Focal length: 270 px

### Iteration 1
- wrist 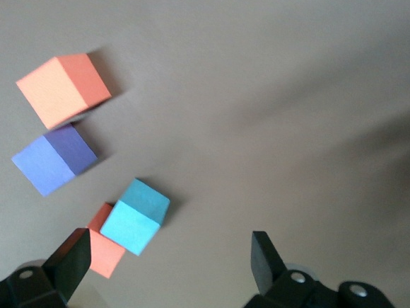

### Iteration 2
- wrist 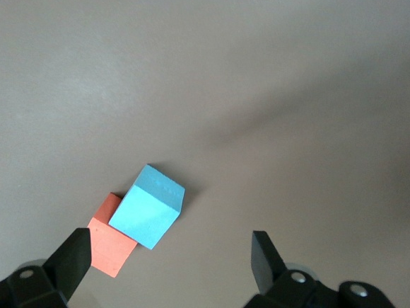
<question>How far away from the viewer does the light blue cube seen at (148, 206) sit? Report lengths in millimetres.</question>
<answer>Approximately 299 mm.</answer>
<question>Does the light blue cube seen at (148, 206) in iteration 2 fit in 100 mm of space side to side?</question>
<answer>Yes.</answer>
